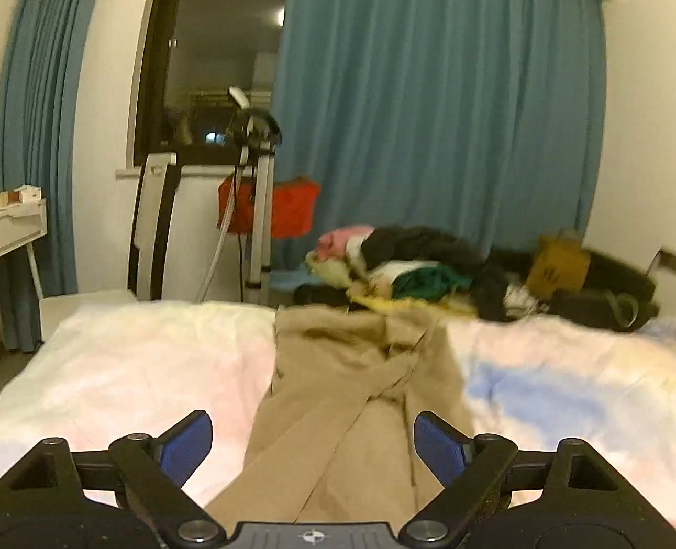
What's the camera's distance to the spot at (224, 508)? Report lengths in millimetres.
Estimated at 274 mm.

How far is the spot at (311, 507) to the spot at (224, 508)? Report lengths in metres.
roughly 0.078 m

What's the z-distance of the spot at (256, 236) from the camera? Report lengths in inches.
It's roughly 45.1 in from the lens.

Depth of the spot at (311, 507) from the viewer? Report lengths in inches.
11.9 in, roughly.

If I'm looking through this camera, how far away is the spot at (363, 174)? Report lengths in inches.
Looks like 66.4 in.

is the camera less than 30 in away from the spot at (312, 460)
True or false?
True

